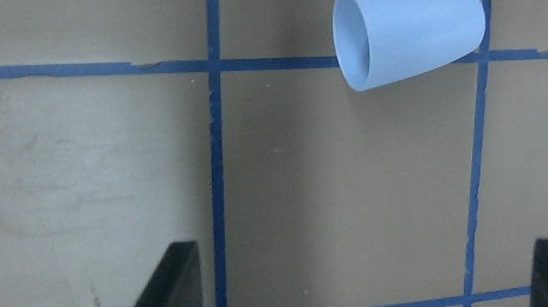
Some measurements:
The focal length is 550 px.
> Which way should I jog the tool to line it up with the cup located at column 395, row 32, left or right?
Hmm, right.
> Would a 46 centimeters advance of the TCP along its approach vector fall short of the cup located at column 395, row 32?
No
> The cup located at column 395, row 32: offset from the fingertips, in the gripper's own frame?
It's 3.3 centimeters to the right, 4.8 centimeters up and 25.7 centimeters forward in the gripper's frame.
